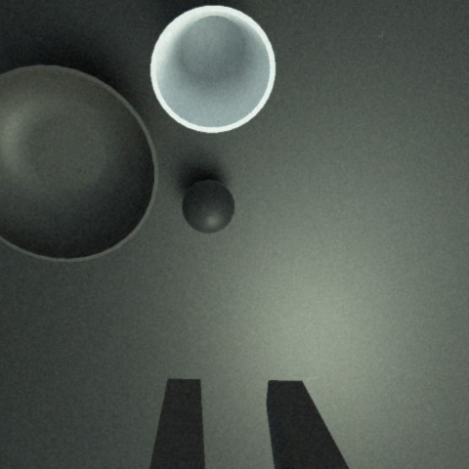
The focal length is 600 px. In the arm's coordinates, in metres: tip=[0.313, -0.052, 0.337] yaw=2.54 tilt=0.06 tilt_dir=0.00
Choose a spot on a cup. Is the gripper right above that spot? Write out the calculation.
Cup: pixel (213, 68)
Going straight down, the gripper lands at: (222, 58)
Error right in the image ≈ -0.007 m
Error up in the image ≈ -0.007 m
Image right, in the arm's axes = (cos(yaw), sin(yaw)) = (cos(2.54), sin(2.54)) = (-0.824, 0.566)
Image up, in the arm's axes = (-sin(yaw), cos(yaw)) = (-0.566, -0.824)
Move = error right · image right + error up · image up = -0.007 · (-0.824, 0.566) + (-0.007) · (-0.566, -0.824) = (0.010, 0.002) m
Target = tip + move = (0.313, -0.052) + (0.010, 0.002) = (0.323, -0.050) m
Length of the move = √(0.010² + 0.002²) = 0.010 m
Lined up (within 0.02 m)? 0.010 < 0.02, so yes
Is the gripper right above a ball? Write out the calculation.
Ball: pixel (208, 206)
Going straight down, the gripper lands at: (222, 58)
Error right in the image ≈ -0.007 m
Error up in the image ≈ -0.104 m
Image right, in the arm's axes = (cos(yaw), sin(yaw)) = (cos(2.54), sin(2.54)) = (-0.824, 0.566)
Image up, in the arm's axes = (-sin(yaw), cos(yaw)) = (-0.566, -0.824)
Move = error right · image right + error up · image up = -0.007 · (-0.824, 0.566) + (-0.104) · (-0.566, -0.824) = (0.065, 0.082) m
Target = tip + move = (0.313, -0.052) + (0.065, 0.082) = (0.378, 0.030) m
Length of the move = √(0.065² + 0.082²) = 0.105 m
Lined up (within 0.02 m)? 0.105 ≥ 0.02, so no
